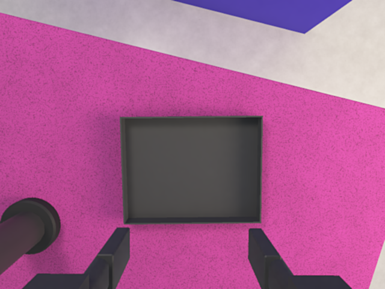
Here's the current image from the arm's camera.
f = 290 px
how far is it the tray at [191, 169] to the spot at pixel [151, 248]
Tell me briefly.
Just about 0.151 m.

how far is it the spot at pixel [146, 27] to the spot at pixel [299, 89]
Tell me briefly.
Just about 0.906 m.

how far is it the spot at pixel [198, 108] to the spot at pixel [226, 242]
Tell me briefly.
Just about 0.229 m.

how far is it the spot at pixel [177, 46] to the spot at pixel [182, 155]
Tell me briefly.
Just about 0.848 m.

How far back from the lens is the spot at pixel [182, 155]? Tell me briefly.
About 0.466 m from the camera.

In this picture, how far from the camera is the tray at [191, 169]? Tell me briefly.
Roughly 0.468 m.

